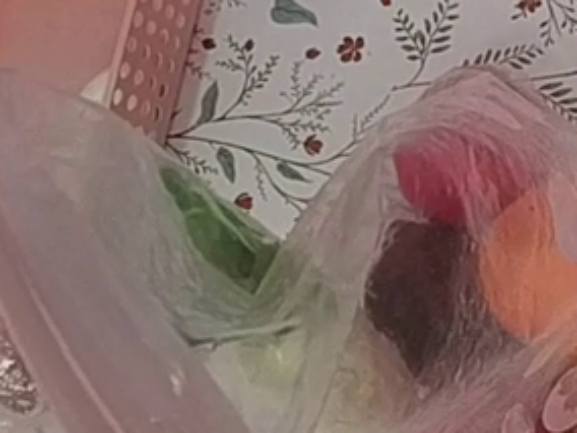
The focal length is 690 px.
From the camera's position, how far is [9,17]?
18.99 inches

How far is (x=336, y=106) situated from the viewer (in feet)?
1.298

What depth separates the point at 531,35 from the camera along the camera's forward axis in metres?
0.362

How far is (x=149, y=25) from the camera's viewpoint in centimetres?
37.4

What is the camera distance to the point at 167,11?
0.389 metres

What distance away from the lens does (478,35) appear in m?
0.372

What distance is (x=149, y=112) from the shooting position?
399mm

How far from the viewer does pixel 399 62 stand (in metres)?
0.385

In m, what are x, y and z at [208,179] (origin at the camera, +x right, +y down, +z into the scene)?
(-0.049, -0.022, 0.418)

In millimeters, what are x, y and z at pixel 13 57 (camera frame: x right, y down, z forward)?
(-203, -117, 477)

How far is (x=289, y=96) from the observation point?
40.5 centimetres

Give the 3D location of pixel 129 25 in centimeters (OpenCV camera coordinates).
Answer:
(-8.3, -10.0, 34.9)
